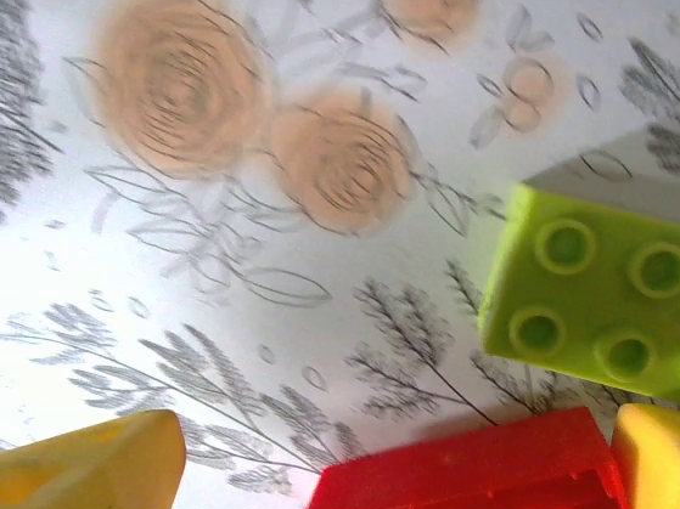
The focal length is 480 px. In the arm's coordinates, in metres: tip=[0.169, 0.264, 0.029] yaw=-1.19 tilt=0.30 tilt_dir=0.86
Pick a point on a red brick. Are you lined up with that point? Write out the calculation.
Red brick: at (468, 484)
Spot straight below the gripper: (409, 386)
Error right in the image ≈ 0.014 m
Error up in the image ≈ -0.013 m
Image right, in the arm's axes = (cos(yaw), sin(yaw)) = (cos(-1.19), sin(-1.19)) = (0.372, -0.928)
Image up, in the arm's axes = (-sin(yaw), cos(yaw)) = (0.928, 0.372)
Move = error right × image right + error up × image up = 0.014 × (0.372, -0.928) + (-0.013) × (0.928, 0.372) = (-0.007, -0.018) m
Target = tip + move = (0.169, 0.264) + (-0.007, -0.018) = (0.162, 0.246) m
Length of the move = √((-0.007)² + (-0.018)²) = 0.019 m
Lined up (within 0.02 m)? 0.019 < 0.02, so yes
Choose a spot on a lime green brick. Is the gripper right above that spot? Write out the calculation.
Lime green brick: at (633, 306)
Spot straight below the gripper: (409, 386)
Error right in the image ≈ 0.044 m
Error up in the image ≈ 0.026 m
Image right, in the arm's axes = (cos(yaw), sin(yaw)) = (cos(-1.19), sin(-1.19)) = (0.372, -0.928)
Image up, in the arm's axes = (-sin(yaw), cos(yaw)) = (0.928, 0.372)
Move = error right × image right + error up × image up = 0.044 × (0.372, -0.928) + 0.026 × (0.928, 0.372) = (0.040, -0.031) m
Target = tip + move = (0.169, 0.264) + (0.040, -0.031) = (0.209, 0.233) m
Length of the move = √(0.040² + (-0.031)²) = 0.051 m
Lined up (within 0.02 m)? 0.051 ≥ 0.02, so no
